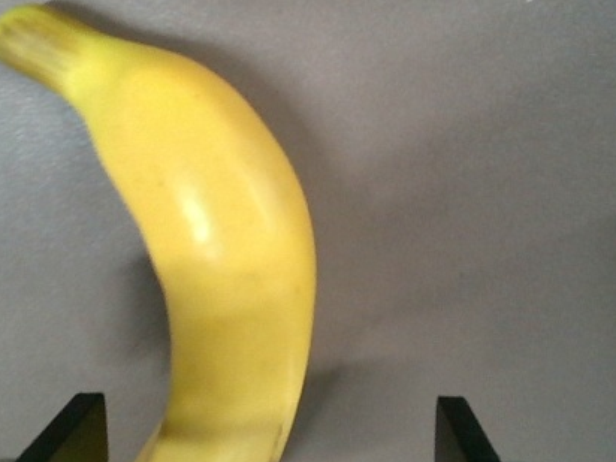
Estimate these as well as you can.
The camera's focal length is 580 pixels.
[request] Where does the yellow banana located at (220, 265) sit laterally compared with the fingertips?
[reply] 0.4 inches to the left
[request] In the wrist camera, up or down from the end effector centerline, how far is the yellow banana located at (220, 265)?
[reply] 2.1 inches up
